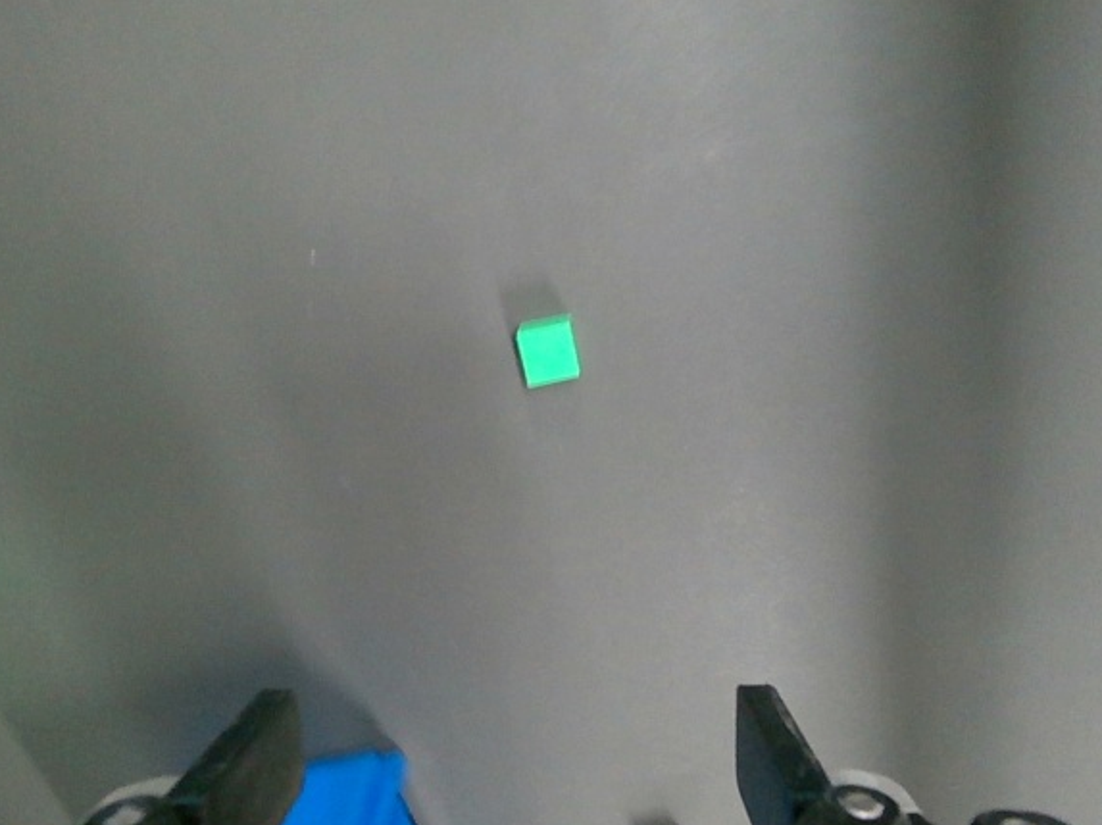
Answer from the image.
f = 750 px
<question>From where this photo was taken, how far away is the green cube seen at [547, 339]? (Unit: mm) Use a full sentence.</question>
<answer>Measured from the camera, the green cube seen at [547, 339] is 480 millimetres away.</answer>
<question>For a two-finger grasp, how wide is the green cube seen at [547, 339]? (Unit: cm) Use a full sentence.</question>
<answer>From the image, the width of the green cube seen at [547, 339] is estimated at 3.6 centimetres.</answer>
